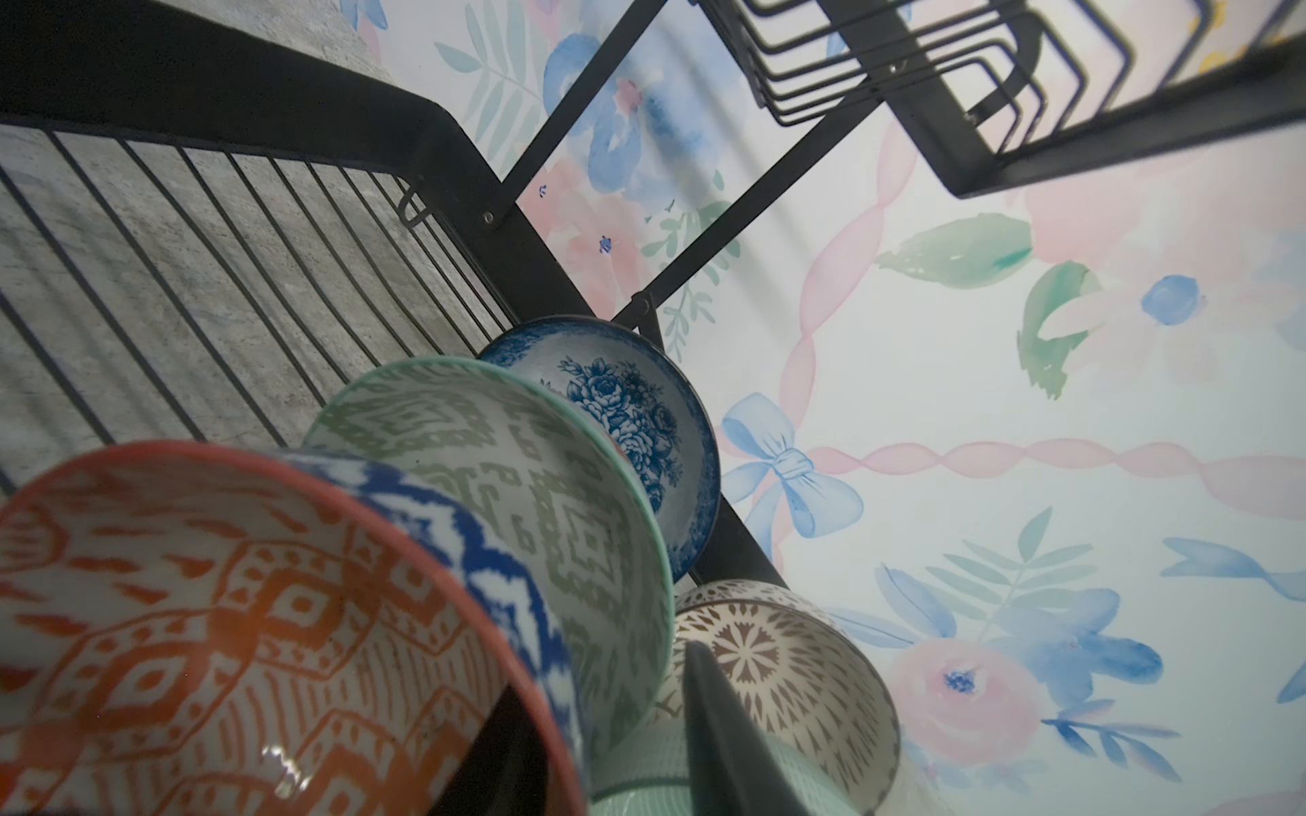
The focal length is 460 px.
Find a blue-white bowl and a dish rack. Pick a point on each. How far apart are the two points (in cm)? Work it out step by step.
Blue-white bowl: at (596, 364), depth ≈ 21.3 cm
Dish rack: at (328, 151), depth ≈ 23.1 cm
Gap across the image ≈ 17.0 cm
Depth gap = 23.1 − 21.3 = 1.8 cm
Straight-line distance = √(gap across the image² + depth gap²) = √(17.0² + 1.8²) = 17.1 cm
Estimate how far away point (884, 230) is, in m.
0.325
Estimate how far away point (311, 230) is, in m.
0.238
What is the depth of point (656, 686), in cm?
11.9
